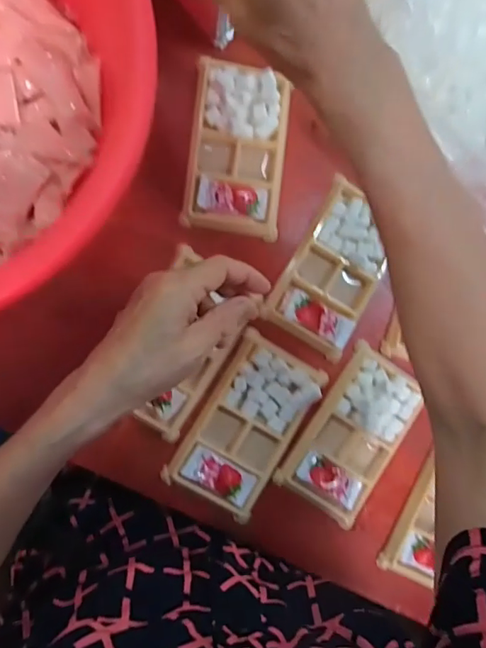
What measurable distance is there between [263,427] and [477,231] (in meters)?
0.226

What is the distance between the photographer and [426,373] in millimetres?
288

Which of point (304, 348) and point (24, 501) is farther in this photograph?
point (304, 348)

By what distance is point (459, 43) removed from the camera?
1.275ft

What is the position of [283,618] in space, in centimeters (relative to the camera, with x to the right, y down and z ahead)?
(2.3, 16.9, 28.8)

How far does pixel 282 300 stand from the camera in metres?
0.412

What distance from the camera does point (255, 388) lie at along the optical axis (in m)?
0.404

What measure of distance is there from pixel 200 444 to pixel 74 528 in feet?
0.489

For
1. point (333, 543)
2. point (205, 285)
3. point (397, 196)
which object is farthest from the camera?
point (333, 543)

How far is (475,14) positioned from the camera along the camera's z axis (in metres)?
0.374

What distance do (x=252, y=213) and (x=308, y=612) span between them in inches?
11.34

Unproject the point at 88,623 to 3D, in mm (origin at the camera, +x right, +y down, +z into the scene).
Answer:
(-84, 162, 271)

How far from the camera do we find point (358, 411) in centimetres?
41.9

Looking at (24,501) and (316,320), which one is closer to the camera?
(24,501)

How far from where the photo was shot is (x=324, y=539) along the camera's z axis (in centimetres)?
43.5

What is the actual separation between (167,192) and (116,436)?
0.199 meters

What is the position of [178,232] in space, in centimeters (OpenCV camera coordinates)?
(-5.2, -7.5, 40.9)

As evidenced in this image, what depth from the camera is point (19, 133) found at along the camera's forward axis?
366mm

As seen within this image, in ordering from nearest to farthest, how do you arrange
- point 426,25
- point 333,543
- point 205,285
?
point 205,285
point 426,25
point 333,543

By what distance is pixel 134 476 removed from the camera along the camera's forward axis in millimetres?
400

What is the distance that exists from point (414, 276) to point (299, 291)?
15.0cm

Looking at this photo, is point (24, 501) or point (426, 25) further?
point (426, 25)

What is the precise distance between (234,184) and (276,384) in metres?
0.165
